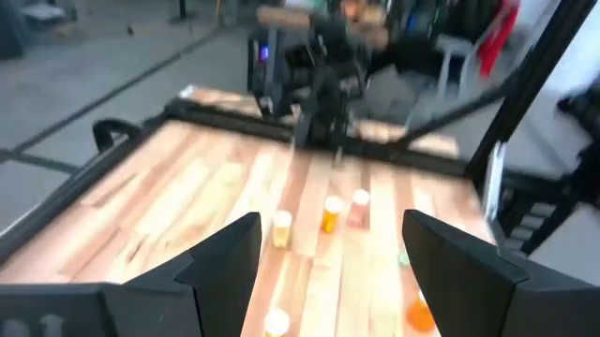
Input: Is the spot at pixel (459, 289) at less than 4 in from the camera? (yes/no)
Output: Yes
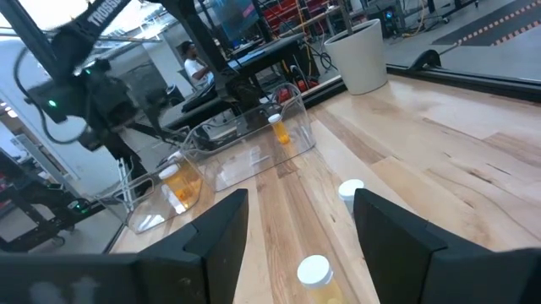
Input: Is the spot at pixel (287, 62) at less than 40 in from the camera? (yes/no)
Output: No
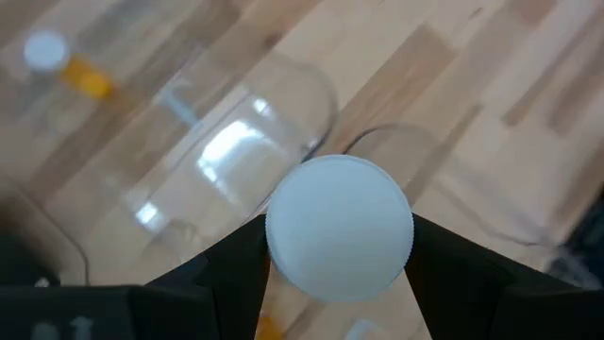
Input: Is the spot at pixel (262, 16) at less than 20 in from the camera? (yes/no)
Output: Yes
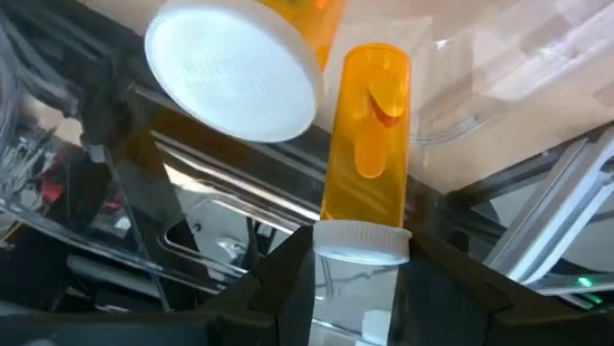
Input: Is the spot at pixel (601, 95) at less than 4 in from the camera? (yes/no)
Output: No
